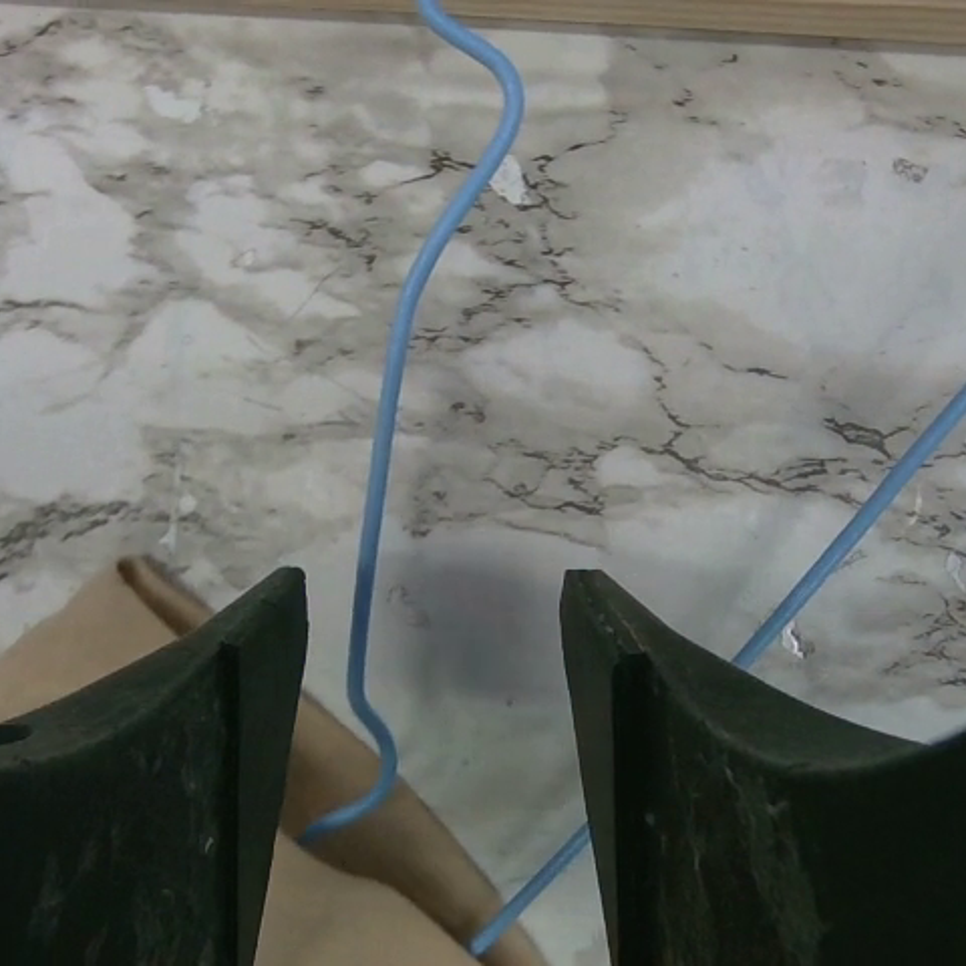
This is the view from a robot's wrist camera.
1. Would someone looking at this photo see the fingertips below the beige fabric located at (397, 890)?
No.
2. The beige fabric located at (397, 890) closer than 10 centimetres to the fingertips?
Yes.
